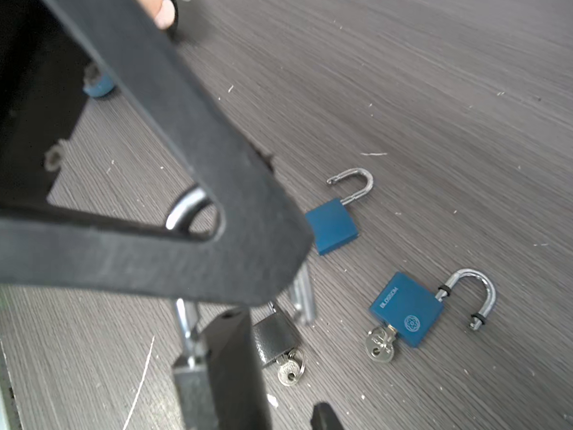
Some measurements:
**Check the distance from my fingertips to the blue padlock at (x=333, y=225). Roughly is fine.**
0.19 m

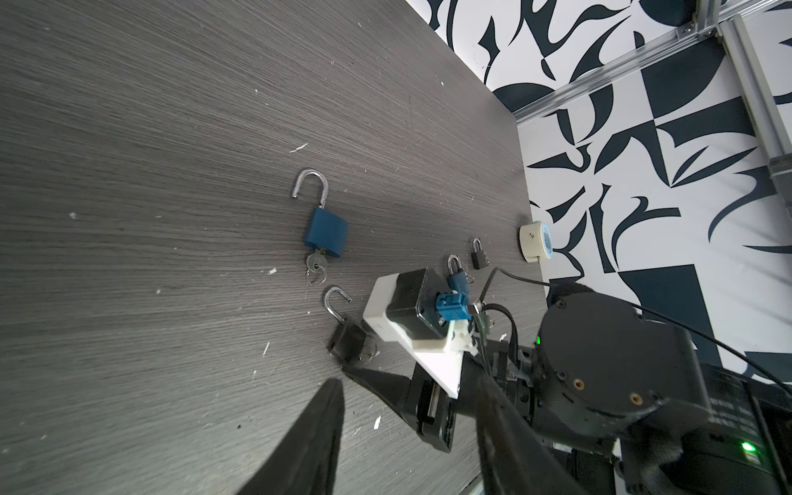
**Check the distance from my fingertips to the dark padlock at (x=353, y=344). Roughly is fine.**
0.19 m

